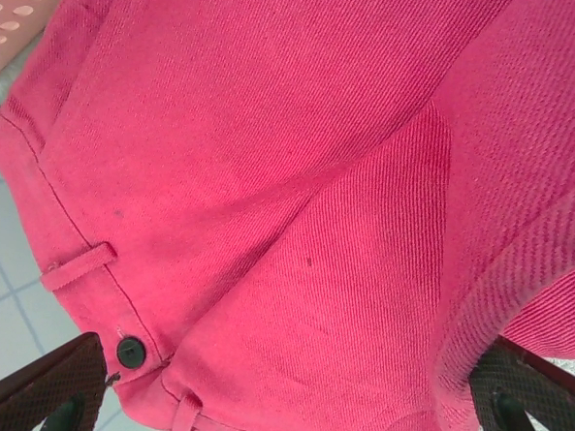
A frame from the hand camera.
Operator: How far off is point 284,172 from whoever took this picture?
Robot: 18.0 centimetres
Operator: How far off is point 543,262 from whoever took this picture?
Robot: 8.5 centimetres
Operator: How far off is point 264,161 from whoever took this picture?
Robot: 18.3 centimetres
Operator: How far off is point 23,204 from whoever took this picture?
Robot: 24.1 centimetres
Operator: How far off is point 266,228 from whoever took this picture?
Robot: 18.3 centimetres
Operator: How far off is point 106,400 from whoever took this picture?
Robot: 32.2 centimetres
